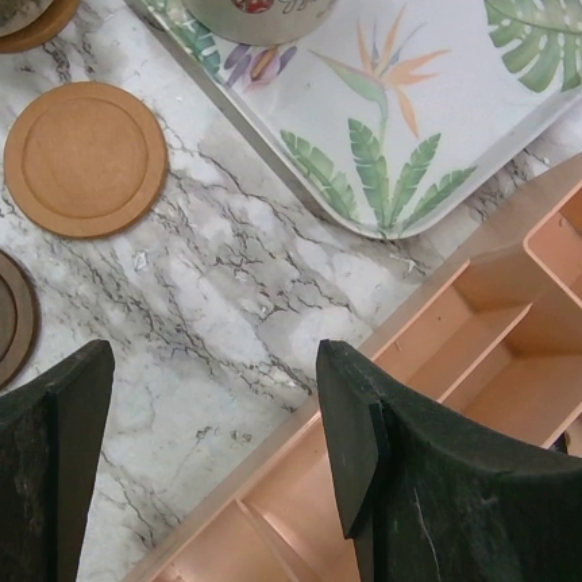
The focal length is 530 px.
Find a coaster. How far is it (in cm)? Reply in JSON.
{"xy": [84, 147], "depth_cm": 29.4}
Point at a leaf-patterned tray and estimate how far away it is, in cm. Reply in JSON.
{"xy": [442, 62], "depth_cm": 31.3}
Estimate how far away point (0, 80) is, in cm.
30.3
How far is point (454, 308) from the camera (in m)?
0.290
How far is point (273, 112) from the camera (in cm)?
30.4
